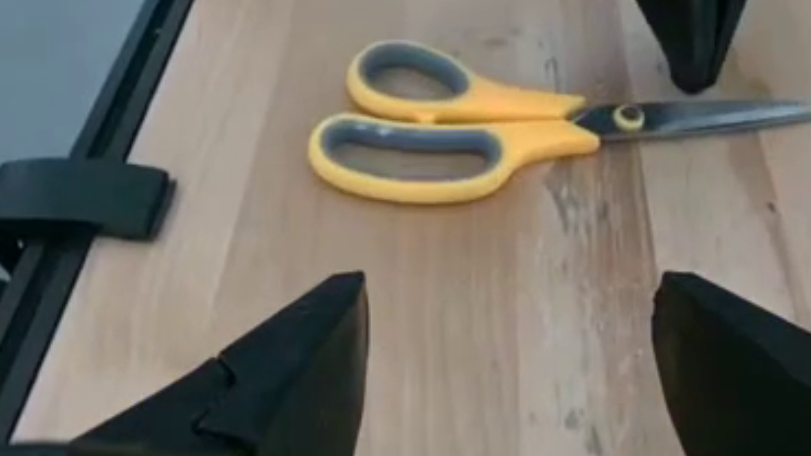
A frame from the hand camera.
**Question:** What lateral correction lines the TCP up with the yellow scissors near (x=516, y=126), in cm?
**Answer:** 1.6 cm to the right

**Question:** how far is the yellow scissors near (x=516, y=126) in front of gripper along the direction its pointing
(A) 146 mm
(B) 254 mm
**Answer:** (A) 146 mm

